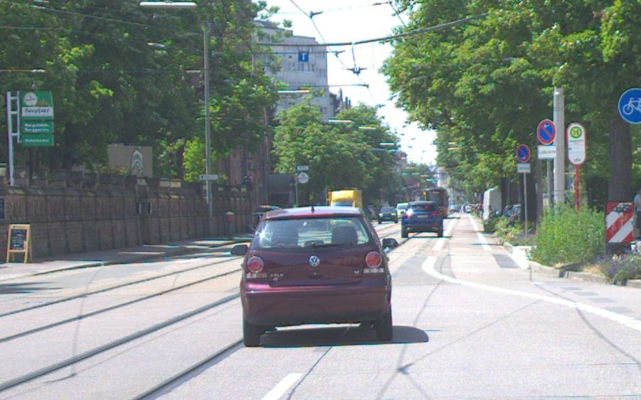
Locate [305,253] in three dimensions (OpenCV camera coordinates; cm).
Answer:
(-15, 56, 2472)

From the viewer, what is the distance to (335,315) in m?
24.3

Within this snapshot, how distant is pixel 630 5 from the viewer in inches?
1643

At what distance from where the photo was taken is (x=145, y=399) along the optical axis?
19.4 m

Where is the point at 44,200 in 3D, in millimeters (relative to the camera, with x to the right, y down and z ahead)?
(-8499, 15, 73656)

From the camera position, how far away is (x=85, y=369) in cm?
2348

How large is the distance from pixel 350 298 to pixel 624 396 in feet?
20.0

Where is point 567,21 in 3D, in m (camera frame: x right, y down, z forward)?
(4.50, -3.23, 43.07)

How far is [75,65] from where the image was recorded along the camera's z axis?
254 feet

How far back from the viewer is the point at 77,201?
79636 mm

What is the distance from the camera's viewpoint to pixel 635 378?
19870 millimetres

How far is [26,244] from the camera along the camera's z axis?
70643 millimetres

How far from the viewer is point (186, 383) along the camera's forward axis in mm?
20994
